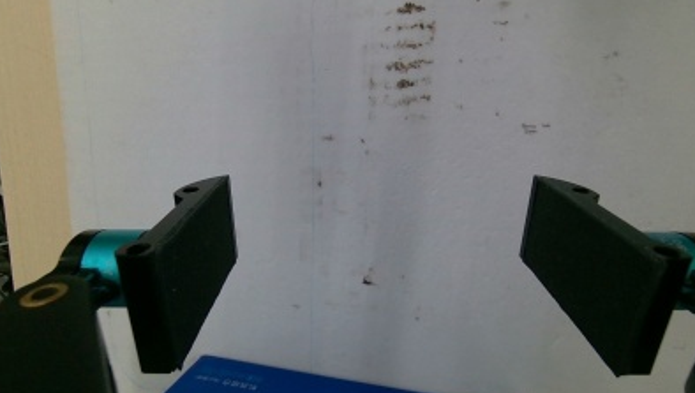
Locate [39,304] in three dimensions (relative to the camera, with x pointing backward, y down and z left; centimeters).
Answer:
(-6.2, 1.7, 5.0)

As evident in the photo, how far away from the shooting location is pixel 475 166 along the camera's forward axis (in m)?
0.241

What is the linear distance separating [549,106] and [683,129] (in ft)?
0.242

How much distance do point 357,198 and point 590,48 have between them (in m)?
0.164

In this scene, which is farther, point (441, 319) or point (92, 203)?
point (92, 203)

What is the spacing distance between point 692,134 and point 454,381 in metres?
0.212

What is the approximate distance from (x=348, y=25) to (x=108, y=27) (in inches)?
6.94

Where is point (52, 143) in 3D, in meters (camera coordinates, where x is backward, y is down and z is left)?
(-0.311, -0.044, 0.243)

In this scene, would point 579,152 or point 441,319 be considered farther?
point 441,319

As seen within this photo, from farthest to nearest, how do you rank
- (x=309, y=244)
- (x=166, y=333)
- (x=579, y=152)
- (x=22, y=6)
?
(x=22, y=6)
(x=309, y=244)
(x=579, y=152)
(x=166, y=333)

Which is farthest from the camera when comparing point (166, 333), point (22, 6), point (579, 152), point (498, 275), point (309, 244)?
point (22, 6)

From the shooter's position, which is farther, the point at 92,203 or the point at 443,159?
the point at 92,203

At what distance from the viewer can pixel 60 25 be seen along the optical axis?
27.8 centimetres

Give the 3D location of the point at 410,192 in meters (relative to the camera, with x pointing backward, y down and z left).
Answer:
(-0.252, -0.002, -0.041)

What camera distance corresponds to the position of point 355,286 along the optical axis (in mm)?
271

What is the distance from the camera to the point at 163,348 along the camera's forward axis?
0.237ft

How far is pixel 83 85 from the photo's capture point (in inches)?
11.16

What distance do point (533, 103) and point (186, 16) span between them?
0.771ft

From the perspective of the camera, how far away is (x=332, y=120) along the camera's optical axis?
0.253 meters

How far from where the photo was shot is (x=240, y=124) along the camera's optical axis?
0.870 ft

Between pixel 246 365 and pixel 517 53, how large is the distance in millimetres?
289

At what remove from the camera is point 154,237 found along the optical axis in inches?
2.87

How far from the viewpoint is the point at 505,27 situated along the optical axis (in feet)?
0.737
